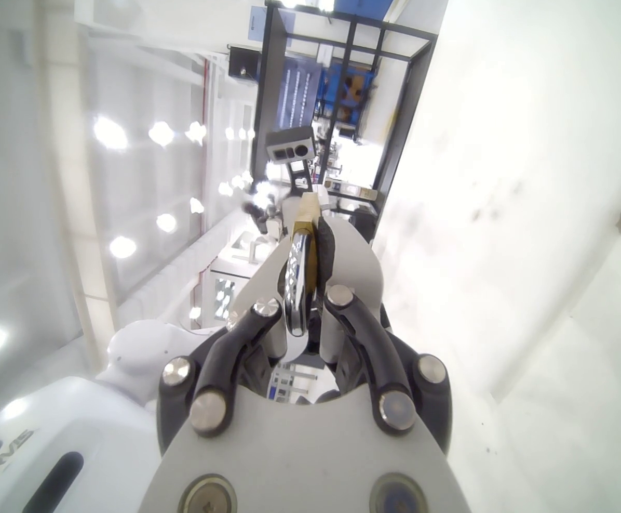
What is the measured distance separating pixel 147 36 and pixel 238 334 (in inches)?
173.29

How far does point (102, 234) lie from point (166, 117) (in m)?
2.097

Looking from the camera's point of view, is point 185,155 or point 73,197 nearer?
point 73,197

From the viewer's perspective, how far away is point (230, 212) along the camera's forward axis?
19.447ft

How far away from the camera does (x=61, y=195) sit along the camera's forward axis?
9.268 ft

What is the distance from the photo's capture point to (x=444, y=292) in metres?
0.267

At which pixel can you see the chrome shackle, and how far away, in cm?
(296, 279), 9.4 cm

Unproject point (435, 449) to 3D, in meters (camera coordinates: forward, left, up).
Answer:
(0.055, -0.028, -0.043)

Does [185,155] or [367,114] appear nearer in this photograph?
[367,114]

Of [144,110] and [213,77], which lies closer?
[144,110]

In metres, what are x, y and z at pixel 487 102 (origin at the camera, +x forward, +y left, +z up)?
(0.235, -0.181, 0.157)

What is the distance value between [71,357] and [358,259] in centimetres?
525.4

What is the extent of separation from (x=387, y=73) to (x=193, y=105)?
343.7 centimetres

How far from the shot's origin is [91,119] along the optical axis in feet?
9.205

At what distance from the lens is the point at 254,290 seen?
96 millimetres

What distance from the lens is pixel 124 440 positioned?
27.7 cm

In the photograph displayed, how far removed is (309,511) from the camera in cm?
4.7

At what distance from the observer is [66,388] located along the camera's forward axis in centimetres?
30.3
